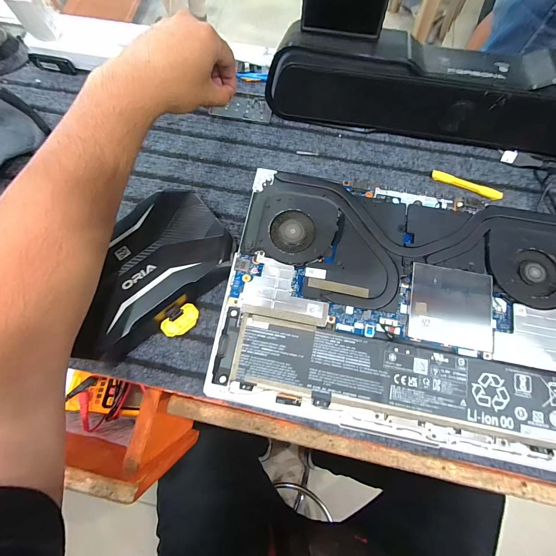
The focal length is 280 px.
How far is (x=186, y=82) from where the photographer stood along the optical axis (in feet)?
0.841

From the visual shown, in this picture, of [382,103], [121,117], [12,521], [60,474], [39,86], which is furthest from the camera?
[39,86]

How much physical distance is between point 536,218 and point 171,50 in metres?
0.395

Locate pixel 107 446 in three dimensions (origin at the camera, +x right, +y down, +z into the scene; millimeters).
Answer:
(-194, 191, 322)

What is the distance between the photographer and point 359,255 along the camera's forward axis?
294 millimetres

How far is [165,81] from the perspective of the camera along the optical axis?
9.47 inches

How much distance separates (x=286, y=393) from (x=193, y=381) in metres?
0.095

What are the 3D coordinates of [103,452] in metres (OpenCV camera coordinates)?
(-0.189, 0.189, 0.307)

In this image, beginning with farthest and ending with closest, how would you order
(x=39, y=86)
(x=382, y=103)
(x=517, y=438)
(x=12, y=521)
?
(x=39, y=86), (x=382, y=103), (x=517, y=438), (x=12, y=521)

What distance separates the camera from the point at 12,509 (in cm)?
14.1

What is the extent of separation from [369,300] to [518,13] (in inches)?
33.56

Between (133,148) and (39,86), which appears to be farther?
(39,86)

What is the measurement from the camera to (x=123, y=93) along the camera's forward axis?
0.222 meters

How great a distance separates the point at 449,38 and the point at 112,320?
2.061m

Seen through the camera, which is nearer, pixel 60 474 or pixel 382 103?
pixel 60 474

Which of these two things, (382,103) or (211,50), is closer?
(211,50)

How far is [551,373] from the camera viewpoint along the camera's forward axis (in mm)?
260

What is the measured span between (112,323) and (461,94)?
1.367 feet

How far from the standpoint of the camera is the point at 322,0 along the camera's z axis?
0.277 meters

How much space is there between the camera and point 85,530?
814 millimetres

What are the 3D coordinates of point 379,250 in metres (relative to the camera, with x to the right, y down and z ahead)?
(0.106, -0.029, 0.295)

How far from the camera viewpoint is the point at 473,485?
26.2 centimetres

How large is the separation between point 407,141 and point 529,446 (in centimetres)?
34.3
